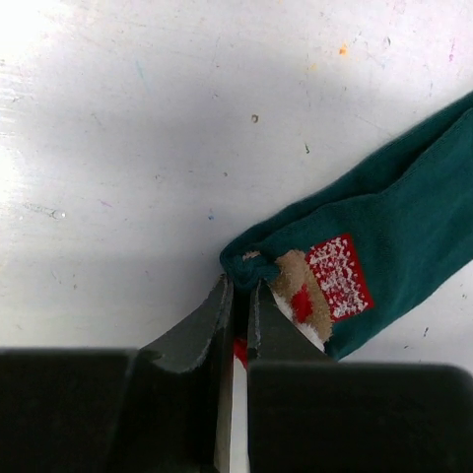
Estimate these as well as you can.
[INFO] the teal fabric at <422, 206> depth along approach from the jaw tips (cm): 4.5
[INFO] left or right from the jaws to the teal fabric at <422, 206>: right
